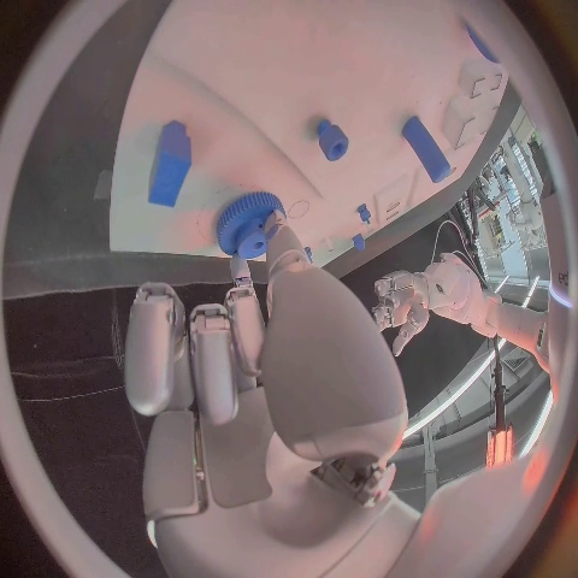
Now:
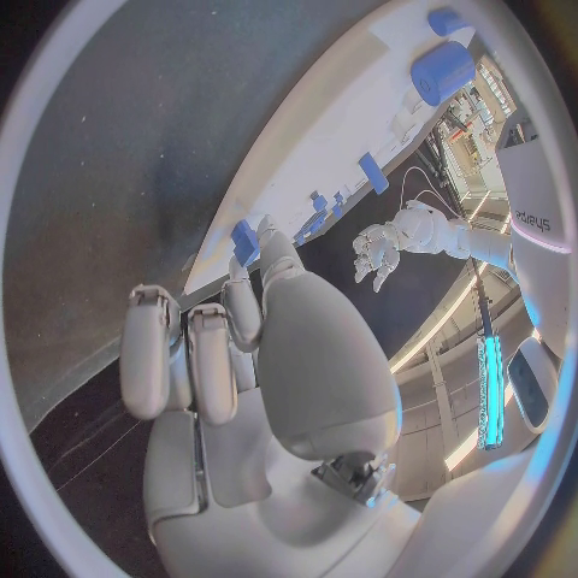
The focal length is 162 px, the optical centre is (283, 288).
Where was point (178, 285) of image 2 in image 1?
[105, 224]
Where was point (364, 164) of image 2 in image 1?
[413, 131]
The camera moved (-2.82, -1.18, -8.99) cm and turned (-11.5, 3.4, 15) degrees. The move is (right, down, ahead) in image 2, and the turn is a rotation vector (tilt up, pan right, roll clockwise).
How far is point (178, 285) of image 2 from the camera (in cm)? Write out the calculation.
Same point in image 1: (105, 224)
Lens distortion: too large to triangulate
Estimated depth ≈ 14.5 cm
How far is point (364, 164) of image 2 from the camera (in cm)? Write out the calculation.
Same point in image 1: (413, 131)
Lens distortion: too large to triangulate
Estimated depth ≈ 14.3 cm
